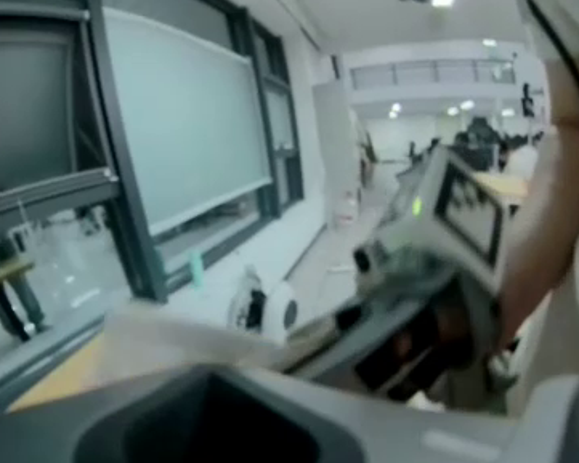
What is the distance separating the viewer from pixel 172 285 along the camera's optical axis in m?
1.16

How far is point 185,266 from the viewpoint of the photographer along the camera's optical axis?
1.35 meters

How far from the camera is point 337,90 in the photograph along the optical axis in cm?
259.8

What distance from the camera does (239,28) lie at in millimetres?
1881

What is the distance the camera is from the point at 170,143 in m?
1.20

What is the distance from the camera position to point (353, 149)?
271.5 centimetres

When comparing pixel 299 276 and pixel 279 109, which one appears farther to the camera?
pixel 279 109

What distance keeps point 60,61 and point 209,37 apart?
1286 millimetres

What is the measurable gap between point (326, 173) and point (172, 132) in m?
1.92

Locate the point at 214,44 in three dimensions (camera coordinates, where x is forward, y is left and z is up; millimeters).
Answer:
(1533, 467, 1442)

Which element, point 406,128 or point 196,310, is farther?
point 406,128

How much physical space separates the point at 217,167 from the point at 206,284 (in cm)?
81.7

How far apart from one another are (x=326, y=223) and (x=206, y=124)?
6.073ft

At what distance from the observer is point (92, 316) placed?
84.2 centimetres

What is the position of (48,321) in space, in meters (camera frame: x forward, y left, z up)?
(1.266, 1.952, -0.765)

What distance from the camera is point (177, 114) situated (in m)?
1.24

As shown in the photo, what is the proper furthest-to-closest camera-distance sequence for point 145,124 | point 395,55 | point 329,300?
point 395,55, point 329,300, point 145,124

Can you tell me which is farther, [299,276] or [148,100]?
[299,276]

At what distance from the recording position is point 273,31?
2408mm

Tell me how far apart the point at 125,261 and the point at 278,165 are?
1838 millimetres

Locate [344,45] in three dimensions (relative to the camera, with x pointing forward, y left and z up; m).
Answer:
(3.269, -0.966, 2.723)

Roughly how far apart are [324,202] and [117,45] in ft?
8.01

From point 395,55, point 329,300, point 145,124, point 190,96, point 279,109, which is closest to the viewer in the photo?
point 145,124
